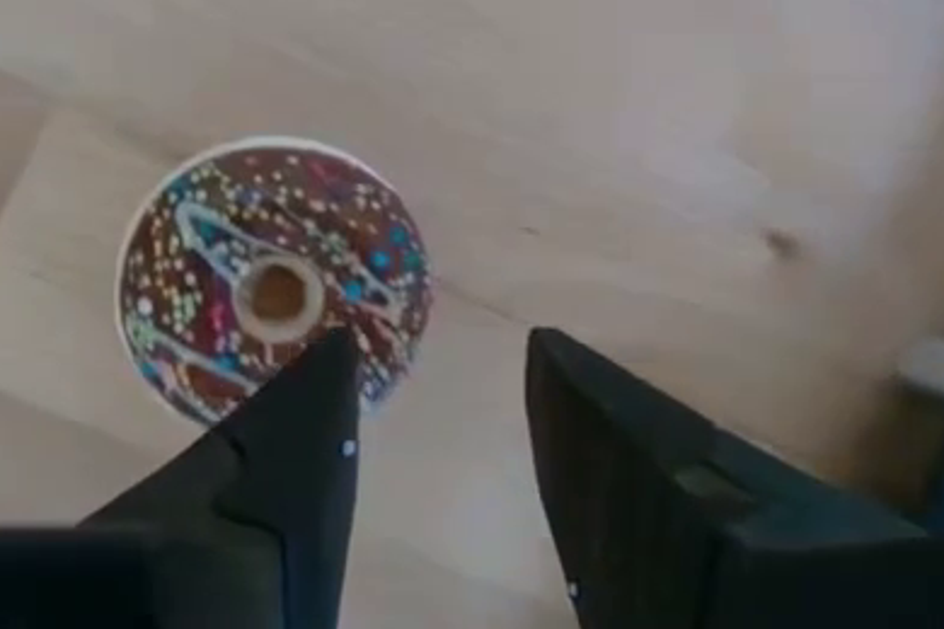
- Which gripper-frame move puts the fingers right at the sprinkled chocolate donut (millimetres)? Tell me briefly.
- Approximately 28 millimetres to the left, 8 millimetres up and 21 millimetres forward.
